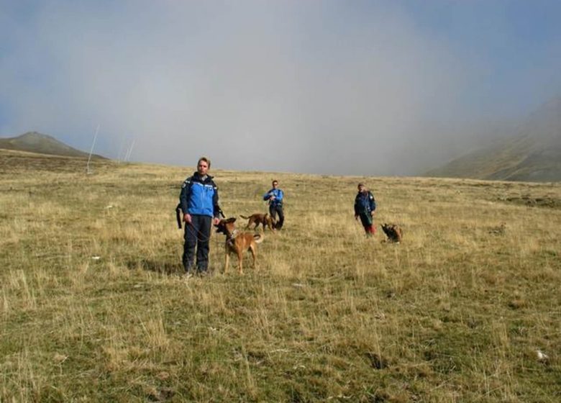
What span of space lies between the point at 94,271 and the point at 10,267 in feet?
6.70

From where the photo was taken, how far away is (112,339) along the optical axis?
224 inches

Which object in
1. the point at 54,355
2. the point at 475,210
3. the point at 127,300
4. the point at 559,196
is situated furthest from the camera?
the point at 559,196

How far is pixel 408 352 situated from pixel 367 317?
1.19 meters

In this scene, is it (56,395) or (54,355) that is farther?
(54,355)

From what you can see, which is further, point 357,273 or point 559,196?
point 559,196

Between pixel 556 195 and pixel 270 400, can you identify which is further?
pixel 556 195

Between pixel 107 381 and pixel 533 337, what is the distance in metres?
5.08

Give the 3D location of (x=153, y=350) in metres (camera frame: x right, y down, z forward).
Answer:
(-1.49, 1.75, 5.36)

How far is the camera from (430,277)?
8.96 metres

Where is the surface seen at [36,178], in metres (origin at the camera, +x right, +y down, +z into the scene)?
(-19.50, -1.81, 36.47)

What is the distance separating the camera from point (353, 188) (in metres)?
36.3

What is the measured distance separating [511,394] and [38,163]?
51.4 m

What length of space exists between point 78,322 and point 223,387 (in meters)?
2.91

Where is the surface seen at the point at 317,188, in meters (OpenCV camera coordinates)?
(2.88, -1.04, 35.53)

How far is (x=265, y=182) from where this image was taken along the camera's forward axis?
1495 inches

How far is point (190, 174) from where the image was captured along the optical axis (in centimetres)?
4481

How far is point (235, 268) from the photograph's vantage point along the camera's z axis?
9953mm

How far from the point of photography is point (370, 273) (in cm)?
926

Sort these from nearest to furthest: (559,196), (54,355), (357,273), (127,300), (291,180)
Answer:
(54,355) → (127,300) → (357,273) → (559,196) → (291,180)

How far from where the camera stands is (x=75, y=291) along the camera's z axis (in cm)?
812

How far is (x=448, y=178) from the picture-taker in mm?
52188

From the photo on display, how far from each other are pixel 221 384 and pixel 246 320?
1903 mm
